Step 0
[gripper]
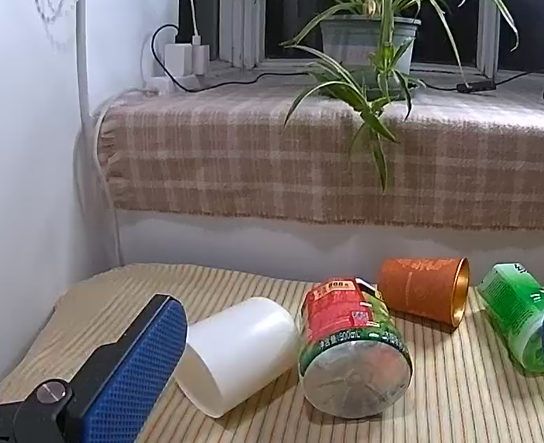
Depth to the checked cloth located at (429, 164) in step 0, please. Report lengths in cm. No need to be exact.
Roughly 47 cm

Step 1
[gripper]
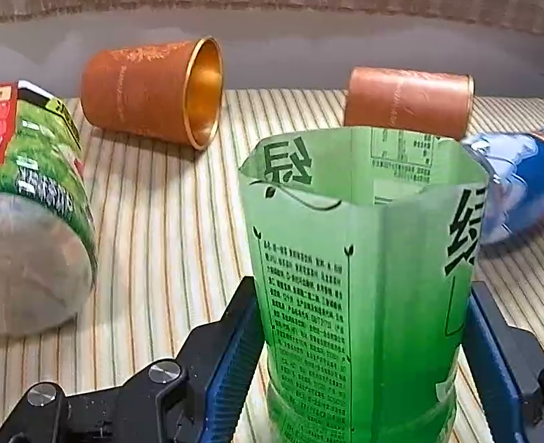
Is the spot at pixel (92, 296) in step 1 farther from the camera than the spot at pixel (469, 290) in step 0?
No

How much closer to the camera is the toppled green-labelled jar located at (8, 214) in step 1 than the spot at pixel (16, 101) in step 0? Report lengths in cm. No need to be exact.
29 cm

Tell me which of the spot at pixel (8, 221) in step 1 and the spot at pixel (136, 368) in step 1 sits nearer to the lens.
The spot at pixel (8, 221) in step 1

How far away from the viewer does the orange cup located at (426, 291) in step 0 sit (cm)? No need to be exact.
Roughly 40 cm

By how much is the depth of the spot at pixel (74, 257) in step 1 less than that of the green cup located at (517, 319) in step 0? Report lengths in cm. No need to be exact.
18 cm

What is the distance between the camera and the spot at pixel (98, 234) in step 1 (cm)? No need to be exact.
Roughly 23 cm

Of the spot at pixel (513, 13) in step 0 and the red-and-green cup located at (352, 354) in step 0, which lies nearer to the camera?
The red-and-green cup located at (352, 354) in step 0

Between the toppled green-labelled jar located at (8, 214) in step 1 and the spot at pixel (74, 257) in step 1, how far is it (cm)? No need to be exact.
Roughly 3 cm

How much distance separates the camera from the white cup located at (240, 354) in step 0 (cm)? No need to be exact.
Roughly 32 cm

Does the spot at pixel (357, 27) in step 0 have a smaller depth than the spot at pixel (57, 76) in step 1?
No

